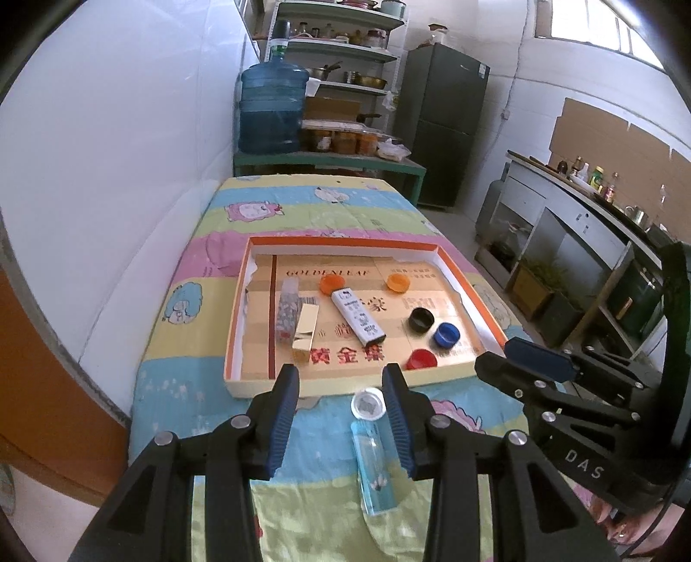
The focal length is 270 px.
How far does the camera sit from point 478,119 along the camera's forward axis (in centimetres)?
164.0

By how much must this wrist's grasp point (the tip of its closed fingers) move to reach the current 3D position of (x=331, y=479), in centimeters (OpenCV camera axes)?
(-0.8, 10.3, 4.3)

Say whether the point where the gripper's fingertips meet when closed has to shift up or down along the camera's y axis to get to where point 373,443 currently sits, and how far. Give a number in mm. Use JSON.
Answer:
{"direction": "down", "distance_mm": 80}

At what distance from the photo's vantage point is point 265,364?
0.796 feet

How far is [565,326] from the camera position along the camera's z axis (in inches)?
37.30

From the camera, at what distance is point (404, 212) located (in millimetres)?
590

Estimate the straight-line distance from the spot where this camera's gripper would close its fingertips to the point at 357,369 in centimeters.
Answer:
12.7

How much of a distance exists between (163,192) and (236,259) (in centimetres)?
15.1

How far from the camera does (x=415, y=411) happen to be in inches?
3.31

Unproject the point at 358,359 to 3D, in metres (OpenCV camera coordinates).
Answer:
(0.016, 0.057, 0.263)

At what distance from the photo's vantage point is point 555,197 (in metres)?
0.901

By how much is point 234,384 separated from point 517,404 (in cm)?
29.5

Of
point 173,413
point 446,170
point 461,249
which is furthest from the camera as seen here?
point 446,170

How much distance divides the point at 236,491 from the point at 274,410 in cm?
3.6

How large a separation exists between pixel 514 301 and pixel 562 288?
1.005ft

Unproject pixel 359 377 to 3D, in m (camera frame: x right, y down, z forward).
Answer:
(0.014, 0.062, 0.211)

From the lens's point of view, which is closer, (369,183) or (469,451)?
(469,451)

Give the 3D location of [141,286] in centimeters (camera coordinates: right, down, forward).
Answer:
(-22.5, -1.7, 23.5)

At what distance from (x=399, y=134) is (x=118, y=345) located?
2304 mm

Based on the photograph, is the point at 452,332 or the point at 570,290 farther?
the point at 570,290

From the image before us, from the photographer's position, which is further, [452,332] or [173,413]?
[452,332]

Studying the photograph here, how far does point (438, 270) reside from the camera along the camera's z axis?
1.322 ft

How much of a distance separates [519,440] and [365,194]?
0.666 metres

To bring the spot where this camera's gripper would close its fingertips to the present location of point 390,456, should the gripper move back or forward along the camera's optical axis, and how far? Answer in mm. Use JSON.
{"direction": "forward", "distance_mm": 62}

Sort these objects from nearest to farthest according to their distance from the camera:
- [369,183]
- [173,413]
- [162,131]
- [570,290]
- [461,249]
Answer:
[173,413], [162,131], [369,183], [570,290], [461,249]

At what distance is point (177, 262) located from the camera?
349 millimetres

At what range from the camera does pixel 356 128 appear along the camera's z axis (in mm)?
937
